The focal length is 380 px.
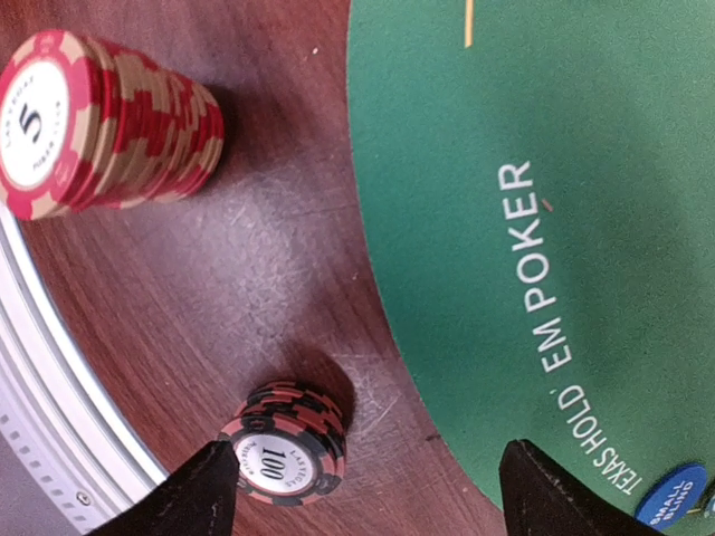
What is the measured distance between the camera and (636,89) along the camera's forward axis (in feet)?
0.312

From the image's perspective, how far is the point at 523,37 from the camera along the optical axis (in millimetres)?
96

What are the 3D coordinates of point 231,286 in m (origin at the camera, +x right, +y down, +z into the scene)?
(-0.043, 0.007, 0.120)

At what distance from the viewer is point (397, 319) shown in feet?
0.381

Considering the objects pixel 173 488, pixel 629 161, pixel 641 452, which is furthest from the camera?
pixel 641 452

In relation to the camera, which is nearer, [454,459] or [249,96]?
[249,96]

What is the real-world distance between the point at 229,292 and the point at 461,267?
75 millimetres

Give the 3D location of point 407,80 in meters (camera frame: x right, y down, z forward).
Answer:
(0.013, -0.054, 0.102)

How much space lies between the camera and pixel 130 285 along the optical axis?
0.404ft

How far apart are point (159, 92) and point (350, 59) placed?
5.7 cm

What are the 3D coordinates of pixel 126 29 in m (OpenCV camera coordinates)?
(-0.088, -0.088, 0.103)

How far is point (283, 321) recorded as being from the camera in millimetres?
121

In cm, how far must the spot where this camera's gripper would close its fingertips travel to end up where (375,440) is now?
3.8

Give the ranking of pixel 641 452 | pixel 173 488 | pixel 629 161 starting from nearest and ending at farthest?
pixel 173 488
pixel 629 161
pixel 641 452

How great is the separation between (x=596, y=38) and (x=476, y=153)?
62mm

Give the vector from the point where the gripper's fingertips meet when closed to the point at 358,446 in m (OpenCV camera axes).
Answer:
(-0.003, 0.012, 0.037)

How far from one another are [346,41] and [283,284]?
0.079 metres

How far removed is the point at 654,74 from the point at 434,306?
11.4 cm

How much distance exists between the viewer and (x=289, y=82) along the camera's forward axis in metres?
0.106

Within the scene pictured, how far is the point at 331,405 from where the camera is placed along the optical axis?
0.399 ft

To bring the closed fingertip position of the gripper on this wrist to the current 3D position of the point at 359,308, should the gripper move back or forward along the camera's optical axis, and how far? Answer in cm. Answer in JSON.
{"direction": "forward", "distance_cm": 2.7}

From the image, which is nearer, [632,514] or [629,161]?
[629,161]

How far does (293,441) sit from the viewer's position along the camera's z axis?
0.102m

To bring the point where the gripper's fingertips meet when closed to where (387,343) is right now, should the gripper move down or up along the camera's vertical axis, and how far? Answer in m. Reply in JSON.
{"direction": "up", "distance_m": 0.029}

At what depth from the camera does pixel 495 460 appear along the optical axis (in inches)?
4.93

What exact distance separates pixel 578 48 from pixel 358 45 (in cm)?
7.1
